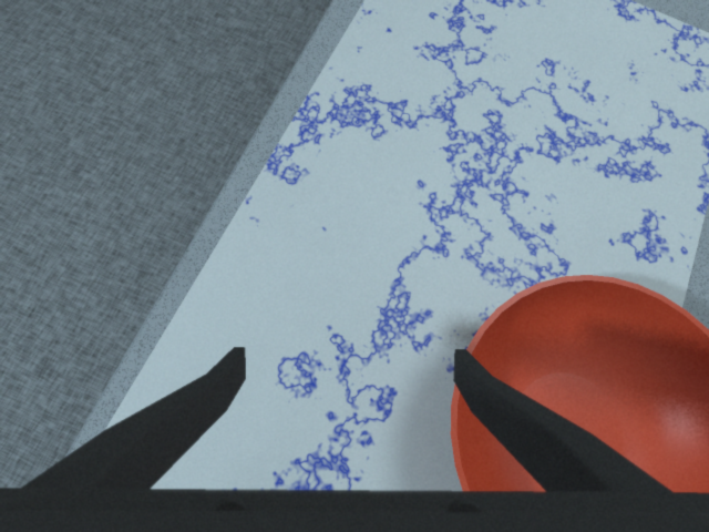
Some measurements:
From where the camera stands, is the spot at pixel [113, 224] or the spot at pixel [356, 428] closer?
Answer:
the spot at pixel [356, 428]
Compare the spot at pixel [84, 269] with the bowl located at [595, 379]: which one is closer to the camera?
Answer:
the bowl located at [595, 379]
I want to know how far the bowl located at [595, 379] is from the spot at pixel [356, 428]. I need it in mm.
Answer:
around 139 mm
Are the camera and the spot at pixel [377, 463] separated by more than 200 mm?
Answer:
yes
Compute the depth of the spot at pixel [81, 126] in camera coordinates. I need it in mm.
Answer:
around 1221 mm
